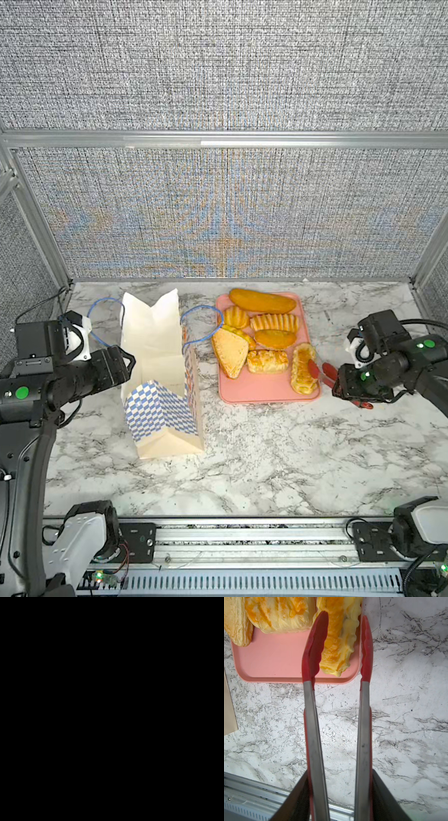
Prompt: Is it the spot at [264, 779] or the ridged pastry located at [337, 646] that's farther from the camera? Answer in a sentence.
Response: That's the spot at [264, 779].

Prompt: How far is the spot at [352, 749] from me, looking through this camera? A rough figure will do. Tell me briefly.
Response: Roughly 0.26 m.

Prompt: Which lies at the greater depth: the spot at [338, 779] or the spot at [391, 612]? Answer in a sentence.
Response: It's the spot at [338, 779].

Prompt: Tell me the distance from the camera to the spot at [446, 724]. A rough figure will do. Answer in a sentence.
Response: It's about 0.20 m away.

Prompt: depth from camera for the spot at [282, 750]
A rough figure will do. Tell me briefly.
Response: Close to 0.31 m.

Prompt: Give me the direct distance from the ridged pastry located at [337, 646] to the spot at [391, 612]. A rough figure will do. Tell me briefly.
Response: About 0.10 m.

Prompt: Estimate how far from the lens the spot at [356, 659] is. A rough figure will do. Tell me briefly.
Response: Roughly 0.21 m.

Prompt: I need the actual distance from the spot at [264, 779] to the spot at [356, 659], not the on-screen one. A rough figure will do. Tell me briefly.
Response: Close to 0.37 m.

